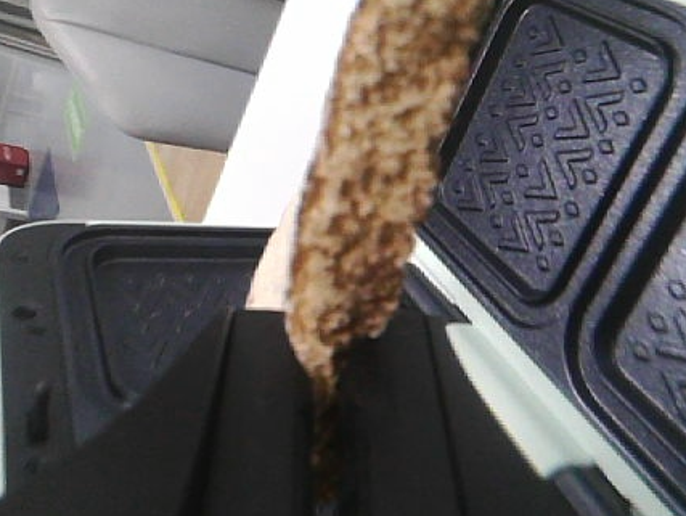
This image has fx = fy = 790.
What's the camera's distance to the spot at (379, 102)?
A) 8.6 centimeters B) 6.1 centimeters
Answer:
A
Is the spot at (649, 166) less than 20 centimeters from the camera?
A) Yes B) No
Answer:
B
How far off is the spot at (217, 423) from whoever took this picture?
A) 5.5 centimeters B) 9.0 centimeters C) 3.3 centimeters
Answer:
B
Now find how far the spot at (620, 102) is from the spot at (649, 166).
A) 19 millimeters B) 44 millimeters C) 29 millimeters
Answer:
C
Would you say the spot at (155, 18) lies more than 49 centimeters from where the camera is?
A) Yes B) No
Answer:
A
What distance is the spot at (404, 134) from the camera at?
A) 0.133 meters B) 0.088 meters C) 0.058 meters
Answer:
B
